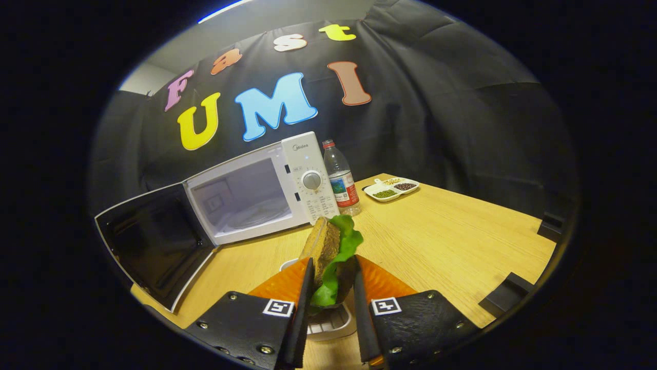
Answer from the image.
Tell me which of the white microwave seen at <256, 190> and the wooden table seen at <436, 241> sits nearer to the lens. Tell me briefly. The wooden table is closest.
How far back from the point at <247, 193> is the point at <322, 94> along the optical axis? Tell me briefly. 21.5 cm farther.
What depth would a depth sensor at the camera report for the point at <242, 143>? Tell me briefly. Around 63.8 cm.
Is the point at <458, 115> farther from the camera than the point at <409, 79>? Reply YES or NO. NO
What's the distance from my viewpoint to the point at <198, 131>? Tell me briefly. The point at <198, 131> sits about 58.5 cm away.
